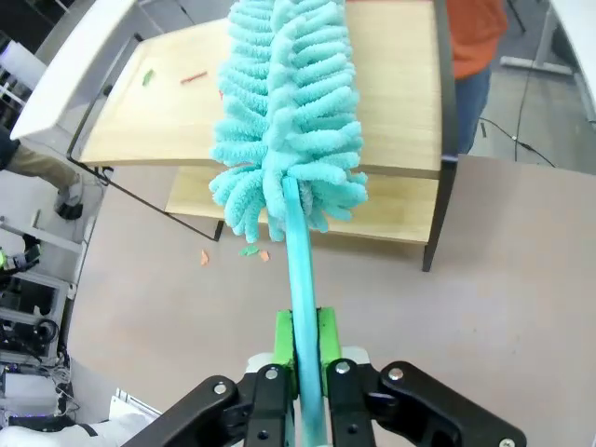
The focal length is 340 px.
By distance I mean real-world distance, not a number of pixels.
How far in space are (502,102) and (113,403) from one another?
200.8 cm

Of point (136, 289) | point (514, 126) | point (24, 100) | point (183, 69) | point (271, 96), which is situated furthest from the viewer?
point (24, 100)

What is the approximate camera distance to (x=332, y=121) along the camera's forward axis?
130 mm

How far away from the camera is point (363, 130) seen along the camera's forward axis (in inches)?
9.17

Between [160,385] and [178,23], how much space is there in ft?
8.235

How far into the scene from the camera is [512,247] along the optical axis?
1.557 ft

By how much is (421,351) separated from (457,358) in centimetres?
6.0

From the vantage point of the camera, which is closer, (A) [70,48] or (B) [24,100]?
(A) [70,48]

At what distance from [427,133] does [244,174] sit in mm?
144

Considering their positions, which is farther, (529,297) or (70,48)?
(70,48)

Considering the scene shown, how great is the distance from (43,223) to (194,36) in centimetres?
282.2

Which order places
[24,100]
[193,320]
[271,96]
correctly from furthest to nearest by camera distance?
[24,100], [193,320], [271,96]

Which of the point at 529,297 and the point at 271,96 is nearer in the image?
the point at 271,96

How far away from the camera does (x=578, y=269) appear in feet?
1.388

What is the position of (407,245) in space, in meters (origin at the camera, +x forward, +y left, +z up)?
(0.534, -0.179, -0.025)

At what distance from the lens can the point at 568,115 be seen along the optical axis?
124.7 centimetres

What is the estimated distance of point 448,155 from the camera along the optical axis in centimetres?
19.7

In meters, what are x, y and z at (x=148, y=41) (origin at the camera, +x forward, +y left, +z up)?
(0.380, 0.207, 0.261)

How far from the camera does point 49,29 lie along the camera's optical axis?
3243 millimetres

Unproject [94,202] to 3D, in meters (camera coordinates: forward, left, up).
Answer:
(2.121, 1.481, 0.199)

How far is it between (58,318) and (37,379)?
46.3cm

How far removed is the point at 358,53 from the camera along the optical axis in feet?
0.841

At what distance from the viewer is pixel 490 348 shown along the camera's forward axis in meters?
0.442
